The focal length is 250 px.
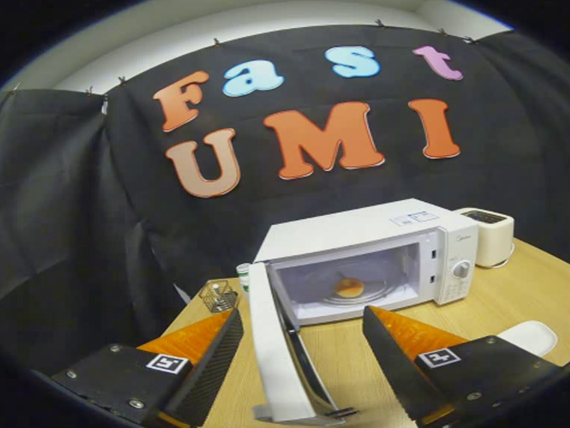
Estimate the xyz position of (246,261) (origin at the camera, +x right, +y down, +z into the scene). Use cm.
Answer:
(-16.7, 23.1, 101.0)

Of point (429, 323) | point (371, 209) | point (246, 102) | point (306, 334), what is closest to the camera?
point (429, 323)

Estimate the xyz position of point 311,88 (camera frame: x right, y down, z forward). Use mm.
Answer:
(92, -542, 800)

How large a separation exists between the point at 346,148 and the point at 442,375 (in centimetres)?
86.7

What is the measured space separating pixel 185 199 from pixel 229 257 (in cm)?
34.5

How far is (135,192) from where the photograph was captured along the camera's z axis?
0.989m

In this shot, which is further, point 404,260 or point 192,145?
point 192,145

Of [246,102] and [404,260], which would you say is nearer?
[404,260]

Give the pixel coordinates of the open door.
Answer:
(278, 352)

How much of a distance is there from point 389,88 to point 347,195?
1.681ft

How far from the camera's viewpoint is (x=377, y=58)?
72.1 cm

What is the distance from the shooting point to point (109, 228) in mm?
884

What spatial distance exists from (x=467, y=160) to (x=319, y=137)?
0.602 meters

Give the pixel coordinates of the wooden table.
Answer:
(532, 285)

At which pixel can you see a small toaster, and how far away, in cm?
(487, 236), 47.4 cm

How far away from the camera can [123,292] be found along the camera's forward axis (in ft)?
2.850

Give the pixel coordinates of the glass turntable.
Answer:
(371,294)

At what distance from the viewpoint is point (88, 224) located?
0.799 metres

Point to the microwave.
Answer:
[368, 255]

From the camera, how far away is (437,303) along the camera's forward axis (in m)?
0.443

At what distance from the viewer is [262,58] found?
0.796 metres

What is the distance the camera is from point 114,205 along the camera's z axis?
92.3 cm
